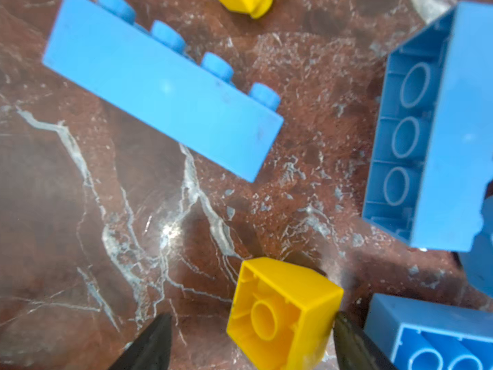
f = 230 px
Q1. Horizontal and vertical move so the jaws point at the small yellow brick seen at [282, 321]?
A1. right 1.2 cm and up 1.2 cm

